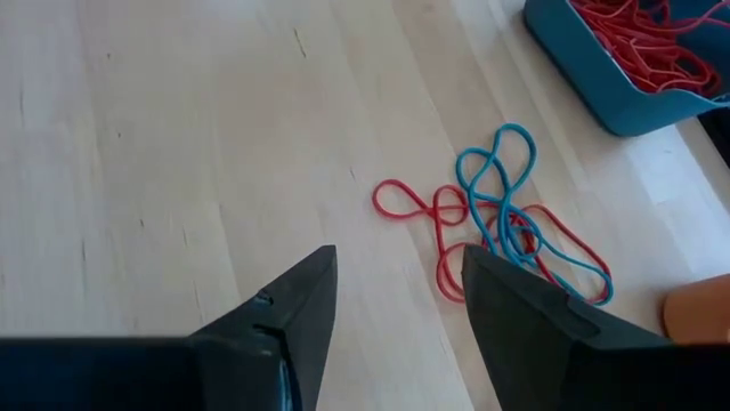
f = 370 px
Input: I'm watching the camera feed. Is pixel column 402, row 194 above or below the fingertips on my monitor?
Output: Above.
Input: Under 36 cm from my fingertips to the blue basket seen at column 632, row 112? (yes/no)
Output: Yes.
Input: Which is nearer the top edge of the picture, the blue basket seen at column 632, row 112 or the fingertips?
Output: The blue basket seen at column 632, row 112.
